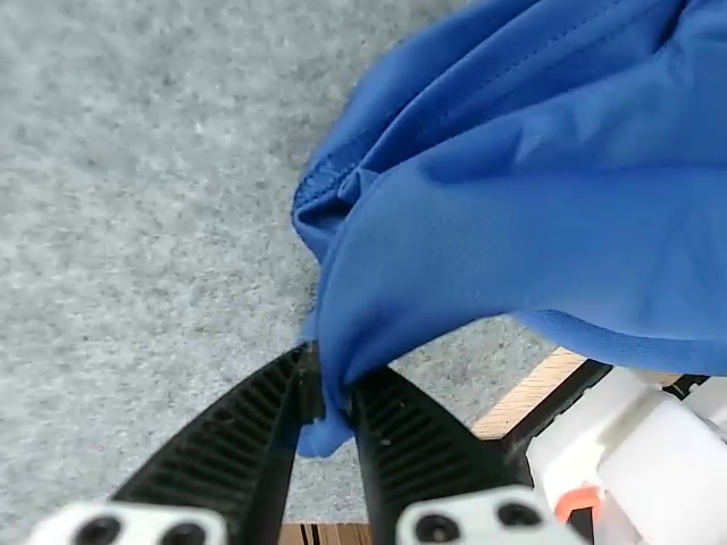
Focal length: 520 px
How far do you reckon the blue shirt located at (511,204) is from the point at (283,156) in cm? 6.0
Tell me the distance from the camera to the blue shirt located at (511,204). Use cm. 13.2
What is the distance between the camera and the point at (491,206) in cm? 13.0
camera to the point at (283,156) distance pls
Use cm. 13.4
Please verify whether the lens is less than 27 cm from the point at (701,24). yes
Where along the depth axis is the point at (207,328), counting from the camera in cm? 15.6
